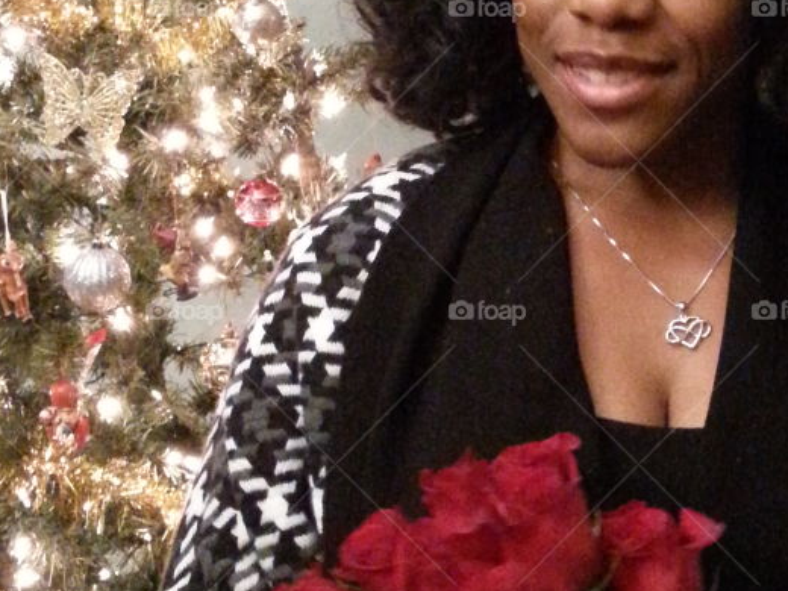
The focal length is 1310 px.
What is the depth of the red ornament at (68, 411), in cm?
155.7
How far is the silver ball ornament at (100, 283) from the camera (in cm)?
148.4
